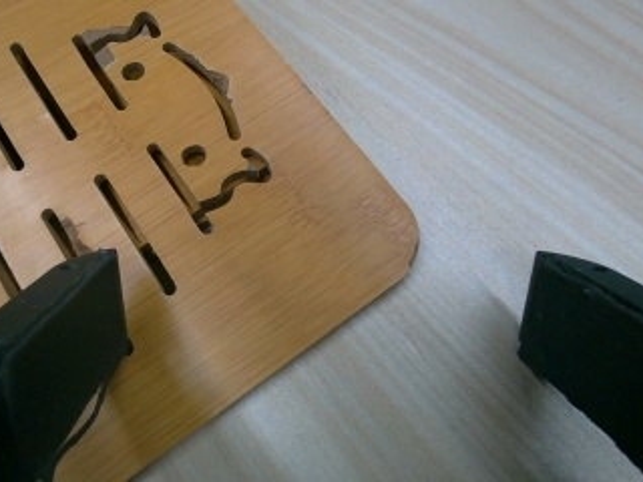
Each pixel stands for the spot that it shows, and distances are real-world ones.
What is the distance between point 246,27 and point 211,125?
0.032 meters

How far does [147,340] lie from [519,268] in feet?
0.293

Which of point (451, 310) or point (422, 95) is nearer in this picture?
point (451, 310)

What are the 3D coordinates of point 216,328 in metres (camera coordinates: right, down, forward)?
(-0.024, 0.020, 0.097)

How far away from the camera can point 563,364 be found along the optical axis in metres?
0.079

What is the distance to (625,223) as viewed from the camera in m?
0.115

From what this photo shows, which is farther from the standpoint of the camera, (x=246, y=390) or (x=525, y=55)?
(x=525, y=55)

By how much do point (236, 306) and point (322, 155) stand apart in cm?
4.3

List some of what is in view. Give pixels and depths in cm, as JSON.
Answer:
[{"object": "slotted board", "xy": [119, 159], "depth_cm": 10.6}]

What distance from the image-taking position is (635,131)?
12.7cm

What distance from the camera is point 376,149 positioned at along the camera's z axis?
125mm

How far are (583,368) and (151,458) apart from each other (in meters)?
0.083

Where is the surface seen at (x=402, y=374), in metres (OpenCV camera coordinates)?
(0.018, 0.030, 0.100)

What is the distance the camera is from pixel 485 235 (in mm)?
114

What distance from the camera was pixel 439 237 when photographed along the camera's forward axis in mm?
114

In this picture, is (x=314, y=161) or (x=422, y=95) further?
(x=422, y=95)

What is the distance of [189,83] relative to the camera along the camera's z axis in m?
0.114

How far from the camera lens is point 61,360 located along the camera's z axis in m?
0.061
